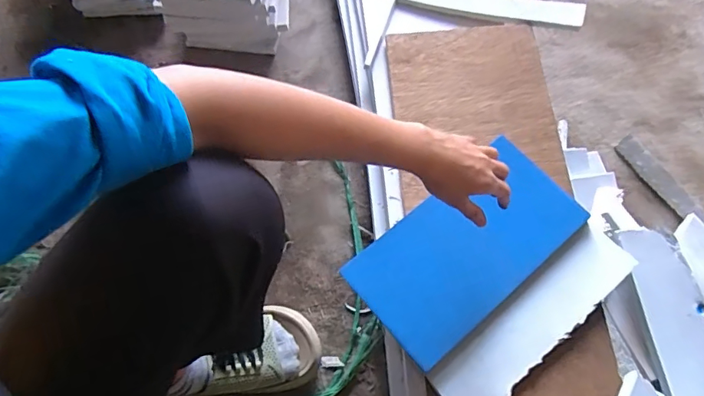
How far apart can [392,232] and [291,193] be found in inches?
8.30

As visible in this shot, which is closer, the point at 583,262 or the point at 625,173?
the point at 583,262

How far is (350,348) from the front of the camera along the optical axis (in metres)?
0.639

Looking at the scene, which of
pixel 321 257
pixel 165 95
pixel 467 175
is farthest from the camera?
pixel 321 257

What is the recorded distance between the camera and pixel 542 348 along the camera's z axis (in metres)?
0.546

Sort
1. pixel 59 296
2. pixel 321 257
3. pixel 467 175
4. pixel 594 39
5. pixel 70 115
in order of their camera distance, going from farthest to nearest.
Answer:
pixel 594 39 → pixel 321 257 → pixel 467 175 → pixel 59 296 → pixel 70 115

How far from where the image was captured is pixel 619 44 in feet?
2.804

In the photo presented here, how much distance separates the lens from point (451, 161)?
0.430 meters

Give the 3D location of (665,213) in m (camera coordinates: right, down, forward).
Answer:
(0.465, 0.023, 0.715)

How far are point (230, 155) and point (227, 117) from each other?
31 mm

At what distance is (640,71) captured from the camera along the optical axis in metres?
0.832

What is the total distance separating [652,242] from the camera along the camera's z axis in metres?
0.606

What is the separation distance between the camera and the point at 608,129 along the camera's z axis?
2.564 ft

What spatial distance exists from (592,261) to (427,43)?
387mm

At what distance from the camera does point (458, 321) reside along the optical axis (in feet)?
1.819

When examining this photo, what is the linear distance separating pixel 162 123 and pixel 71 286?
174mm

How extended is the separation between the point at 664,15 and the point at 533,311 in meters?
0.677

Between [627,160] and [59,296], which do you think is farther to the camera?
[627,160]

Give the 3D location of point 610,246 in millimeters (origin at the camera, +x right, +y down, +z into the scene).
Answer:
(319, 60, 593)

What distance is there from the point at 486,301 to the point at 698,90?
582 millimetres

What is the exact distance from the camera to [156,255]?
0.380 metres

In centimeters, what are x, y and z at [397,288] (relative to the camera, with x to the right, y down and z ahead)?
(5.4, 10.6, 56.8)

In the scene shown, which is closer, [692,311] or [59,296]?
[59,296]
